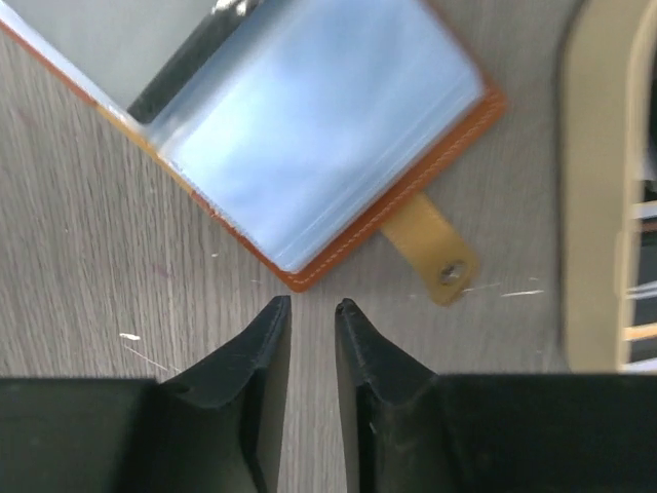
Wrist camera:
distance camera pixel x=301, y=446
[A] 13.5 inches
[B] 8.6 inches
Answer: B
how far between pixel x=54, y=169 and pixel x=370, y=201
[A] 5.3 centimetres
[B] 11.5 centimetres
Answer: B
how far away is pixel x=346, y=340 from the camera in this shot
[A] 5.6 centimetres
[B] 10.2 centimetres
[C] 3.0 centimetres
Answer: B
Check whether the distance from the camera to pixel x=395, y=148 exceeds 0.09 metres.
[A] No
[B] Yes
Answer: B
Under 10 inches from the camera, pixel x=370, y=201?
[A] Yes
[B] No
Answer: A
